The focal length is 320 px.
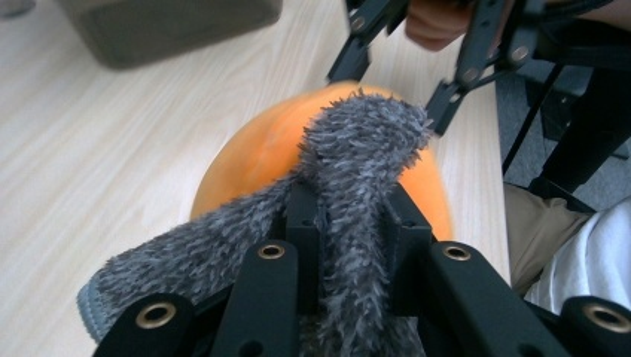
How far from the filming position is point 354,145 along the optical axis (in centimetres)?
9.4

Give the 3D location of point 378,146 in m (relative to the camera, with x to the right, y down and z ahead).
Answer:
(0.018, -0.009, 0.094)

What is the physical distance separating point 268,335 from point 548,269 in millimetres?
368

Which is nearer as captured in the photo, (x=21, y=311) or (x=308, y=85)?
(x=21, y=311)

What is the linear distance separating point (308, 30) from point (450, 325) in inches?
13.95

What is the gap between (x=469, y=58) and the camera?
148mm

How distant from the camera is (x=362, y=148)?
9.4 centimetres

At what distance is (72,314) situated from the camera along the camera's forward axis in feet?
0.61

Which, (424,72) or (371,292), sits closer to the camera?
(371,292)

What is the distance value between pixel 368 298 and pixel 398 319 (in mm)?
13

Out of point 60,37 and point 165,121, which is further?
point 60,37

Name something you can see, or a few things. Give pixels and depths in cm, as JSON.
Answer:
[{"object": "grey cloth", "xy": [357, 156], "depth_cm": 9.2}]

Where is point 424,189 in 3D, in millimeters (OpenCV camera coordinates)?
(45, 4, 133)

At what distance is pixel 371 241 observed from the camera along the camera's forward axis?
0.265 ft

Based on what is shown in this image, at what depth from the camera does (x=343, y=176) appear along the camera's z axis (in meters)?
0.09

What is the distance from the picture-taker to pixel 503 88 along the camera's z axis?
1.36 metres

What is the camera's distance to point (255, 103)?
0.29m

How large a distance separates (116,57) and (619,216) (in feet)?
1.66
